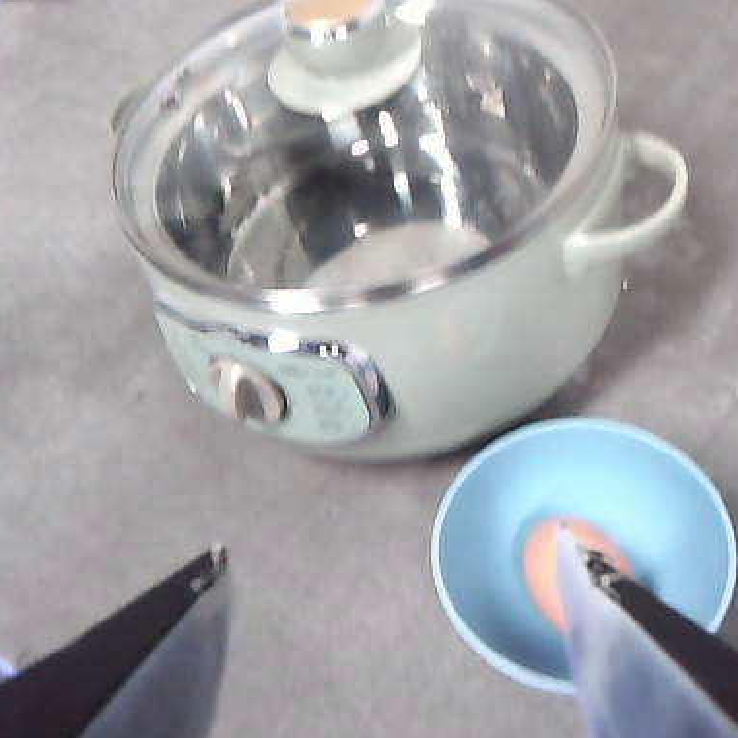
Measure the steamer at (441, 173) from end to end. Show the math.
Physical span ≈ 24.0 cm
Endpoints: (171, 354), (612, 60)
Span in the image = √((612 − 171)² + (354 − 60)²) = 530 px
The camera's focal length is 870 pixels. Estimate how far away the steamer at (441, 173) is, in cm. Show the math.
Depth = focal length × physical span ÷ span in the image = 870 × 24.0 ÷ 530 = 39.4 cm
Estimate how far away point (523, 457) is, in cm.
39.1
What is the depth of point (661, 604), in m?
0.108
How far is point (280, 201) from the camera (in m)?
0.481
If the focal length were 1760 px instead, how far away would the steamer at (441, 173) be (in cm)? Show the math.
Depth = focal length × physical span ÷ span in the image = 1760 × 24.0 ÷ 530 = 79.7 cm
